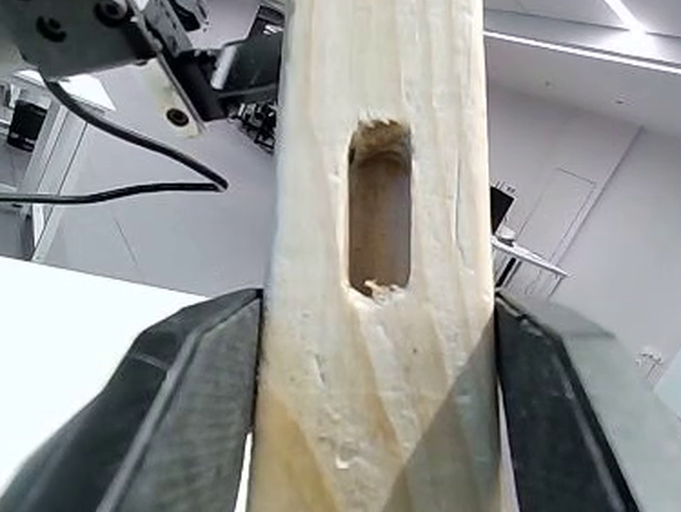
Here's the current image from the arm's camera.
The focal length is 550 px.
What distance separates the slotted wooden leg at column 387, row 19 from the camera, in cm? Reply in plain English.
About 10.5 centimetres.

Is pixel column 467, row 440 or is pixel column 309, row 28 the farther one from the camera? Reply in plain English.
It would be pixel column 309, row 28.

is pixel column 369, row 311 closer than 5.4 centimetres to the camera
no

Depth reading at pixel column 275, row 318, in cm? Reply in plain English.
About 9.1 centimetres from the camera.

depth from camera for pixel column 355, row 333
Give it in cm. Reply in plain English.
The depth is 8.9 centimetres.

